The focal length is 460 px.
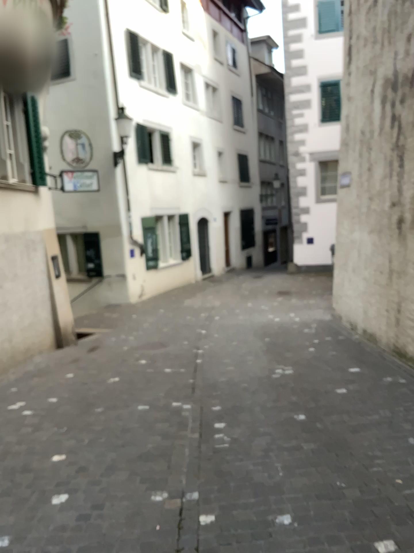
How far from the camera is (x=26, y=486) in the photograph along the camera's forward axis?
2992mm

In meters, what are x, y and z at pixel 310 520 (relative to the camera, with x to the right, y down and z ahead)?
(0.54, 1.29, 2.41)

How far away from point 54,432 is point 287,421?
1.98 meters

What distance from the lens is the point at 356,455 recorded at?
10.3ft

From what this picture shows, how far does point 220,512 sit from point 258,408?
1751mm

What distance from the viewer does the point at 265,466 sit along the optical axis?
121 inches

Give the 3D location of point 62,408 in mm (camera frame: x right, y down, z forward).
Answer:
(-1420, 1361, 4594)

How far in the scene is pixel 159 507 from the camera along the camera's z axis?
8.77ft

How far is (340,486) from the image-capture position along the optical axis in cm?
274

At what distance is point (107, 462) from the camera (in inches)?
130

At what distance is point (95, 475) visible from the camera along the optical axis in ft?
10.2

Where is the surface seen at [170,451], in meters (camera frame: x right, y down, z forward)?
(-0.27, 1.35, 3.46)

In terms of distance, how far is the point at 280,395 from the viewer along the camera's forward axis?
15.0 ft

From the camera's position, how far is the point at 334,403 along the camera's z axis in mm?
4211
